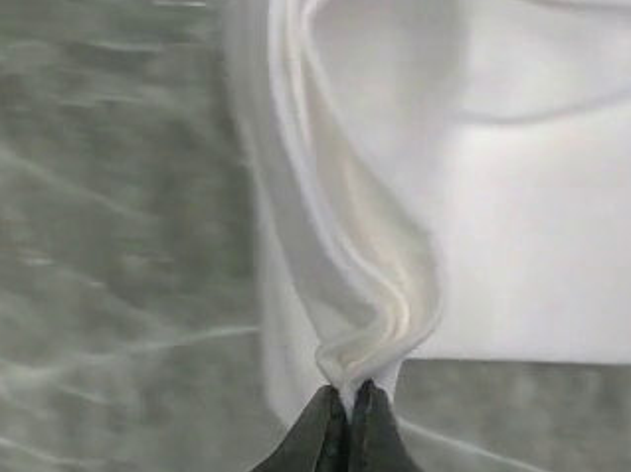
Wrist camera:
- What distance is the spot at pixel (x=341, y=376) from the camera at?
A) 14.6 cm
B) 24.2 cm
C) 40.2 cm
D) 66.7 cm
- A) 14.6 cm
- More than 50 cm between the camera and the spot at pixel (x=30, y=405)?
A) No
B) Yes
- A) No
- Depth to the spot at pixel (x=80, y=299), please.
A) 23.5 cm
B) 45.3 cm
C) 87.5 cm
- A) 23.5 cm
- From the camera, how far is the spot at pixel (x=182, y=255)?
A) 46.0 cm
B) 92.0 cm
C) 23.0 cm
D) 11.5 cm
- C) 23.0 cm
